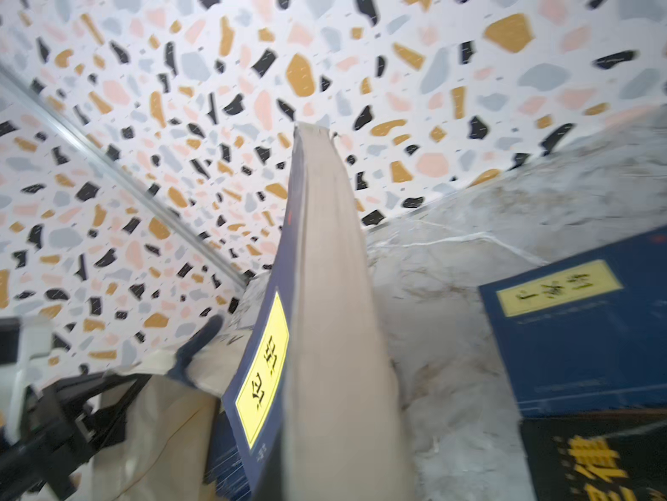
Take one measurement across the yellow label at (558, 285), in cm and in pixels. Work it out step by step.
Real size ≈ 2.9 cm
Edge pixels: (555, 273), (563, 303)
Size in the image = sqrt((563 - 555)^2 + (303 - 273)^2) = 31 px
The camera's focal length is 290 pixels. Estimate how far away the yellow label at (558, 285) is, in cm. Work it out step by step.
Distance = focal length * real size / size in the image = 290 * 2.9 / 31 = 27.1 cm
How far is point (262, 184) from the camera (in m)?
0.709
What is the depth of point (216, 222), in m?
0.850
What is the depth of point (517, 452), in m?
0.266
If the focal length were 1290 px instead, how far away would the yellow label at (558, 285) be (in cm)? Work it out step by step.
Distance = focal length * real size / size in the image = 1290 * 2.9 / 31 = 120.7 cm
